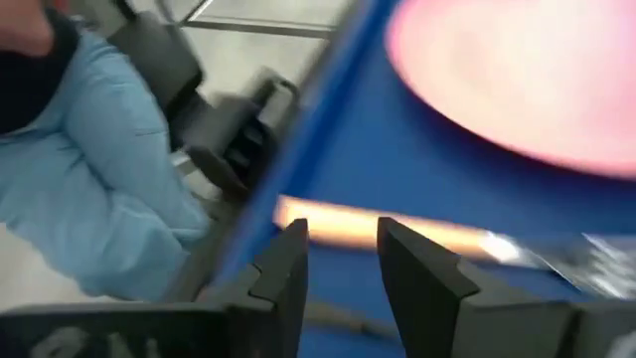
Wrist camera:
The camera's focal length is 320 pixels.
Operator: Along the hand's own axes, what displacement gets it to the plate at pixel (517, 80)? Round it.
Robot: right 0.13 m, up 0.04 m, forward 0.15 m
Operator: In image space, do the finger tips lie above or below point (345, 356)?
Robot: above
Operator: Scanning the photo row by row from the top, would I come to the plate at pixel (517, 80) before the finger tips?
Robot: yes
